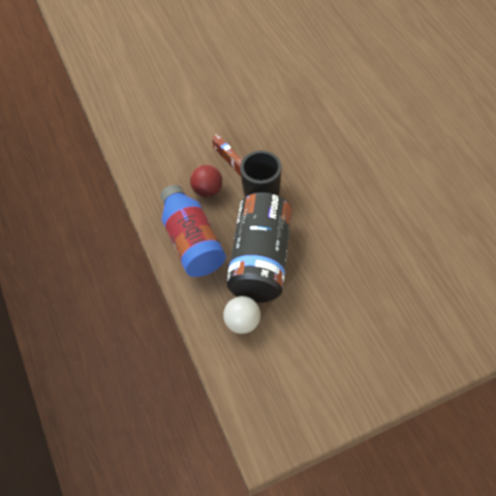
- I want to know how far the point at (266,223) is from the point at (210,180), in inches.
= 4.5
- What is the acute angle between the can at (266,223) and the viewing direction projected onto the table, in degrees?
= 11
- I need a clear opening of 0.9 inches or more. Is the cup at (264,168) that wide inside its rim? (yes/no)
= Yes
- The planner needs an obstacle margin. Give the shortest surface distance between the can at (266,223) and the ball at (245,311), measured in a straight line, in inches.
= 0.2
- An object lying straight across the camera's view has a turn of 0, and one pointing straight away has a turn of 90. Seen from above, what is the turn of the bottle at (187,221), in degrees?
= 66
